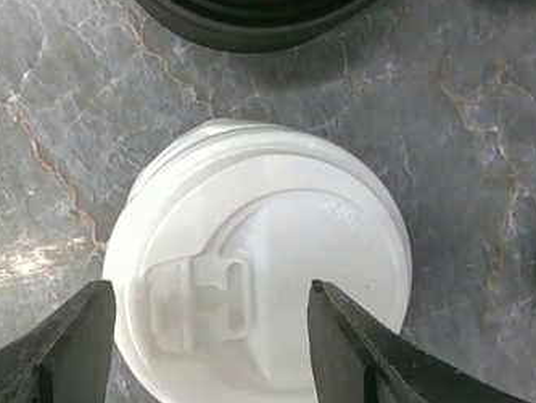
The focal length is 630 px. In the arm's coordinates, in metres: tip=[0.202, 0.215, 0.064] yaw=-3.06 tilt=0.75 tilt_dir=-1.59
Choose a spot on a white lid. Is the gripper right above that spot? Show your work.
White lid: pixel (234, 220)
Going straight down, the gripper lands at: (202, 275)
Gap right in the image ≈ 0.009 m
Gap up in the image ≈ 0.015 m
Image right, in the arm's axes = (cos(yaw), sin(yaw)) = (cos(-3.06), sin(-3.06)) = (-0.997, -0.082)
Image up, in the arm's axes = (-sin(yaw), cos(yaw)) = (0.082, -0.997)
Move = gap right × image right + gap up × image up = 0.009 × (-0.997, -0.082) + 0.015 × (0.082, -0.997) = (-0.008, -0.016) m
Target = tip + move = (0.202, 0.215) + (-0.008, -0.016) = (0.194, 0.199) m
Distance to move = √((-0.008)² + (-0.016)²) = 0.018 m
Lined up (within 0.02 m)? 0.018 < 0.02, so yes
